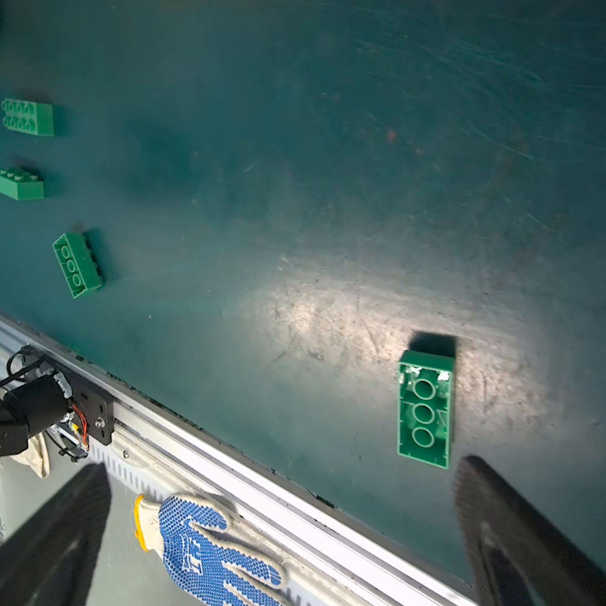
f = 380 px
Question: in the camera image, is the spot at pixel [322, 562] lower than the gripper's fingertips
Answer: Yes.

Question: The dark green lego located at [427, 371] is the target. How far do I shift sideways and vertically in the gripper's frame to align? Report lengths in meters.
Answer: It's 0.103 meters to the right and 0.072 meters down.

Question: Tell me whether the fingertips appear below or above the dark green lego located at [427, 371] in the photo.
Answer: The fingertips appear below the dark green lego located at [427, 371] in the photo.

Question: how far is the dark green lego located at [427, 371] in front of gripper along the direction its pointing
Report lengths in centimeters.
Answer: It's 12.0 centimeters.

